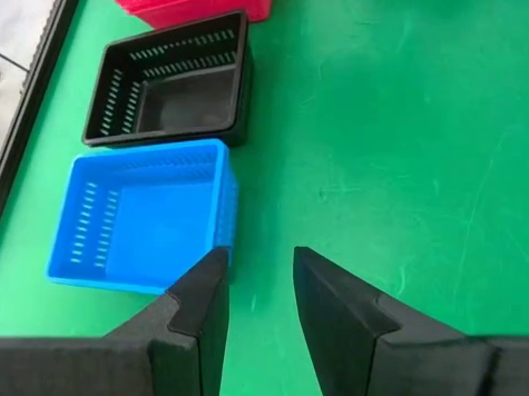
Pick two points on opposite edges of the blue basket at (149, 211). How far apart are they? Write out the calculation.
Actual span ≈ 15.1 cm
Edge pixels: (63, 203), (235, 222)
Span in the image = sqrt((235 - 63)^2 + (222 - 203)^2) = 173 px
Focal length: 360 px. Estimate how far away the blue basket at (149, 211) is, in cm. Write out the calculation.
Depth = focal length * actual span / span in the image = 360 * 15.1 / 173 = 31.4 cm
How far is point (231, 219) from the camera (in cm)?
28.9
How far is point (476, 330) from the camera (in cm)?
21.8
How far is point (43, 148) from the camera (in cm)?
45.3
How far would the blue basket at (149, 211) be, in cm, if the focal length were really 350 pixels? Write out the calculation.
Depth = focal length * actual span / span in the image = 350 * 15.1 / 173 = 30.5 cm
